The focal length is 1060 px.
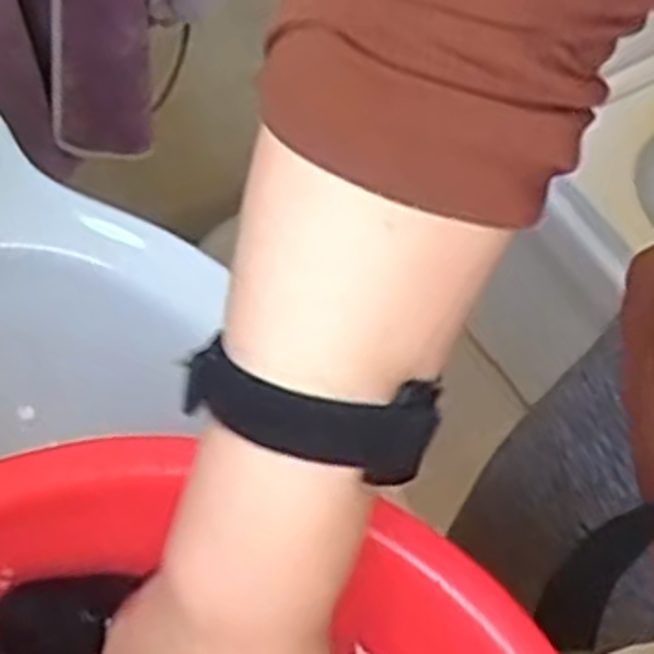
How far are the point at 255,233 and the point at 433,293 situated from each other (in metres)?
0.05

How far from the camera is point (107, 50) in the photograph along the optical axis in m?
0.85

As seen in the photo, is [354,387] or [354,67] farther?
[354,387]

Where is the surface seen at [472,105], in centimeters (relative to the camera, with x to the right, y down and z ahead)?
(3.6, -5.5, 26.7)

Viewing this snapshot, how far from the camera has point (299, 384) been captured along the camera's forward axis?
31.3 cm

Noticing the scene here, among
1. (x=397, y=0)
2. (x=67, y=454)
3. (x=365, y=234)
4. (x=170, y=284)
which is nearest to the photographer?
(x=397, y=0)

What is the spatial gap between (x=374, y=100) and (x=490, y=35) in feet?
0.10

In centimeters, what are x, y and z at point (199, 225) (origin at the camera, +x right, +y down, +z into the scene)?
(-16.3, -13.0, 134.6)

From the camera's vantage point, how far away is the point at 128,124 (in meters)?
0.95

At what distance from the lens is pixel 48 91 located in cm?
89.7

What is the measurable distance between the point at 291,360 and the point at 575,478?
0.30m

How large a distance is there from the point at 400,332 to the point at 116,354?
317 millimetres

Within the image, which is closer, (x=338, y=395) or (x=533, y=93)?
(x=533, y=93)

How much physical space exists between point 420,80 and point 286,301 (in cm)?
7.7

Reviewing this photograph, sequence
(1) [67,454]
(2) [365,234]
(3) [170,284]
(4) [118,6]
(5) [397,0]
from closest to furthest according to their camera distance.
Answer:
(5) [397,0] → (2) [365,234] → (1) [67,454] → (3) [170,284] → (4) [118,6]

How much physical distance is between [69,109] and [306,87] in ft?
2.18

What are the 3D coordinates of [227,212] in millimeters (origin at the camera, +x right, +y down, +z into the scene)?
(-128, -147, 1347)

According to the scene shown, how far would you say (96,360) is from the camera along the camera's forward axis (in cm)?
59.5

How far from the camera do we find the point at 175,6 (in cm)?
88.8

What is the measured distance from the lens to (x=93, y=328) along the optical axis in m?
0.59

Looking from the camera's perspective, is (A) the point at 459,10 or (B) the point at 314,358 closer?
(A) the point at 459,10

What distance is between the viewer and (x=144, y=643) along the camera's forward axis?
36.7 centimetres

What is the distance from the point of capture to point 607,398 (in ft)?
1.80
